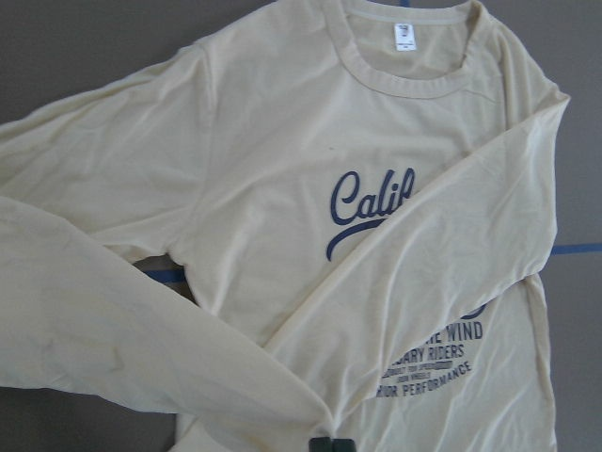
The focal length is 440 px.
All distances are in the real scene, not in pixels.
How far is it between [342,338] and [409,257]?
0.098m

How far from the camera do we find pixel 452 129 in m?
0.430

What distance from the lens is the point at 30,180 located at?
296 millimetres

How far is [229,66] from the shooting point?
0.346 m

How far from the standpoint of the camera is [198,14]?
33.8cm

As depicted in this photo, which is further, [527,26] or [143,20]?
[527,26]

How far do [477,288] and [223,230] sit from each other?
0.840 feet

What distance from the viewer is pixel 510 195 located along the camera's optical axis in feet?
1.459

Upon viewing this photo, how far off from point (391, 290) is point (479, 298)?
10.2cm

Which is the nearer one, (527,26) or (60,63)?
(60,63)

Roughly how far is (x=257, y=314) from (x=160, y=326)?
0.484 ft

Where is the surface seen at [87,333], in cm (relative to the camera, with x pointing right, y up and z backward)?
(-11.0, -5.4, -22.6)

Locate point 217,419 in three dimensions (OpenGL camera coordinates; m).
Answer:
(-0.039, -0.088, -0.202)

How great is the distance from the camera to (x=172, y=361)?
0.205 metres

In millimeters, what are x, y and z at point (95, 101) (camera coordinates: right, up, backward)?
(-146, 90, -310)

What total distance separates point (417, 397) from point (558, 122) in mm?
329

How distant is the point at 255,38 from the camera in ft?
1.162

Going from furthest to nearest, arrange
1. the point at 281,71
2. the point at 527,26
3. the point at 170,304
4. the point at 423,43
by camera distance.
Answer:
the point at 527,26 > the point at 423,43 > the point at 281,71 > the point at 170,304

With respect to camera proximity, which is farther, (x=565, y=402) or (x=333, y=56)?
(x=565, y=402)

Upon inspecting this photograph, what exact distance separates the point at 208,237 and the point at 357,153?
15.1 centimetres

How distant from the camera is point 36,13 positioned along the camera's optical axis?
0.297 metres

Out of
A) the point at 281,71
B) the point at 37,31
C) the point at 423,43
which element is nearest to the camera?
the point at 37,31

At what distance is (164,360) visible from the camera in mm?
207
